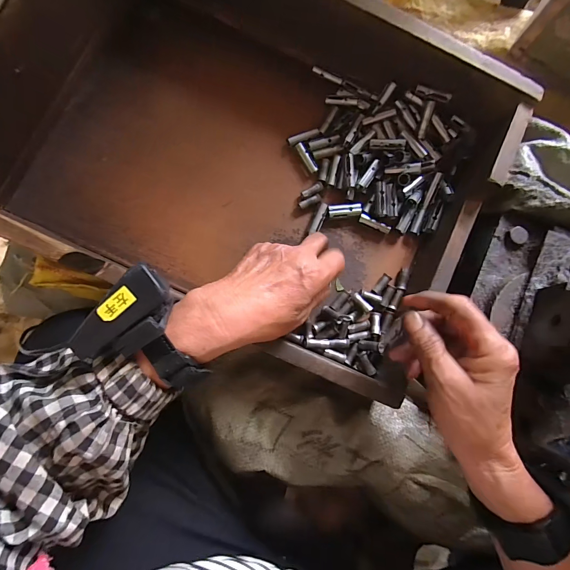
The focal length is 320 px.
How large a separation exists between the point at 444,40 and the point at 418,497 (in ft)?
1.507

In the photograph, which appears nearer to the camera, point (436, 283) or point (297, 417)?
point (436, 283)

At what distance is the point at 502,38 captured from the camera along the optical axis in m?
0.424

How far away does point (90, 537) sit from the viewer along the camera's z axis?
0.959ft

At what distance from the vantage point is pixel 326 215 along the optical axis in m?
0.354

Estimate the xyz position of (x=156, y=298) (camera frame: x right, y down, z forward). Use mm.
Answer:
(-87, 9, 215)

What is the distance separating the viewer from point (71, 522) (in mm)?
211

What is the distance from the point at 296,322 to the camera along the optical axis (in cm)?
27.5

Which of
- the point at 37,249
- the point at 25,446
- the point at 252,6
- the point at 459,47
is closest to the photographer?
the point at 25,446

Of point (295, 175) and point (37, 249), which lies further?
point (295, 175)

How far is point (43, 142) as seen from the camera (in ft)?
1.124

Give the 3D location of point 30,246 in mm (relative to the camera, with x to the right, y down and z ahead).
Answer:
(-201, -31, 253)

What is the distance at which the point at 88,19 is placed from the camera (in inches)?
12.70

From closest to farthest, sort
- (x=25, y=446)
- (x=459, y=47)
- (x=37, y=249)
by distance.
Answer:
(x=25, y=446), (x=37, y=249), (x=459, y=47)

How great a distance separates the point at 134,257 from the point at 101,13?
253mm

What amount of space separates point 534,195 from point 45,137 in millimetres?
518

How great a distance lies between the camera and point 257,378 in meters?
0.351

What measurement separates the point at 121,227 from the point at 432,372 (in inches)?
13.23

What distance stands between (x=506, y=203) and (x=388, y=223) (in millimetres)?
124

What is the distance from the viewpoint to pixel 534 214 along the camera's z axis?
1.090 feet

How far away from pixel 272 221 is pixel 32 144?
0.261 meters

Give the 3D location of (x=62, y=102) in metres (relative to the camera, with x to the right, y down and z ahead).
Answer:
(-0.238, -0.195, 0.343)

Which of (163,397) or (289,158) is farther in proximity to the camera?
(289,158)
